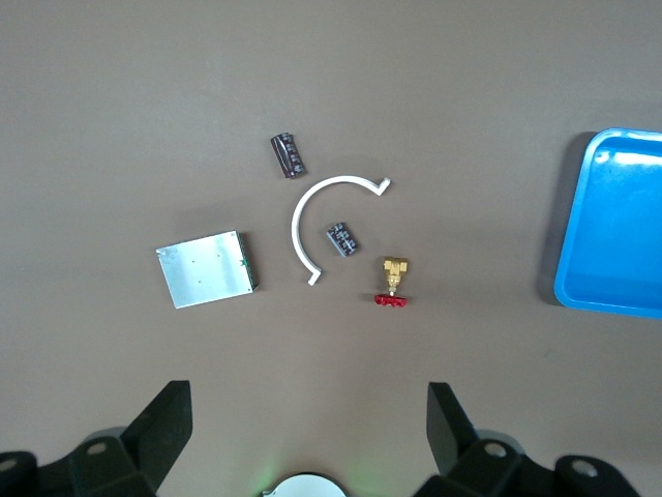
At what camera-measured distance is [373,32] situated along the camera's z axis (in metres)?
0.567

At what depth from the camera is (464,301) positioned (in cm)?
64.1

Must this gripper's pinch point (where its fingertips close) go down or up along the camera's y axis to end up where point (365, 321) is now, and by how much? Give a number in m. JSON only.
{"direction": "down", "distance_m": 0.050}

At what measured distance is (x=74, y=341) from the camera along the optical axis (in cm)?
68.9

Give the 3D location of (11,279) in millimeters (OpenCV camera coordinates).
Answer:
(-545, 44, 671)

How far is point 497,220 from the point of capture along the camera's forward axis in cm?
61.2

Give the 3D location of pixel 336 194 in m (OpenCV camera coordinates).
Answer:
(0.004, -0.090, 0.618)

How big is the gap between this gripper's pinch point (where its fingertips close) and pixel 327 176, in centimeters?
48.3

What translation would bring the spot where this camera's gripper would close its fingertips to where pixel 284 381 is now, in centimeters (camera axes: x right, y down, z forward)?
(-7.4, 15.8, 52.1)

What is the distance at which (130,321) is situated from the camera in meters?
0.677

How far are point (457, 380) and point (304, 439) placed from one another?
28.7cm

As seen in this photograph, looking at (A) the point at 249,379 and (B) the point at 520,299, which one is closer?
(B) the point at 520,299

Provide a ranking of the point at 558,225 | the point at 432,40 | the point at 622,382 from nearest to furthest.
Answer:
the point at 432,40 < the point at 558,225 < the point at 622,382

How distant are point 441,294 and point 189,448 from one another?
20.75 inches

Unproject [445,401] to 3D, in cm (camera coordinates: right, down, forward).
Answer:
(3.7, 4.9, 13.3)

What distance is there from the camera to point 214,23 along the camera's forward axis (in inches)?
22.66

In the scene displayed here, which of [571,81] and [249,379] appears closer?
[571,81]

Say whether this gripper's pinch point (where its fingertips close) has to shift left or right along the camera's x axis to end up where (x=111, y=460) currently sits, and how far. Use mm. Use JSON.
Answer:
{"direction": "left", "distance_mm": 46}

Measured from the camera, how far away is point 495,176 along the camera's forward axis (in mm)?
600

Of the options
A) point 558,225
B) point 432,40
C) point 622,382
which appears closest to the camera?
point 432,40

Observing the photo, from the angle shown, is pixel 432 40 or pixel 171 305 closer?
pixel 432 40

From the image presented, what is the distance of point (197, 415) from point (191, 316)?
18.7 cm

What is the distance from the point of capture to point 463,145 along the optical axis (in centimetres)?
59.3

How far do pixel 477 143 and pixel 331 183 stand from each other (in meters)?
0.224

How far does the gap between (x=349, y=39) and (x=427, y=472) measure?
72.3 centimetres

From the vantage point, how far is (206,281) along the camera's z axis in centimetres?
61.8

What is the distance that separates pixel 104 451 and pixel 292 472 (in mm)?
709
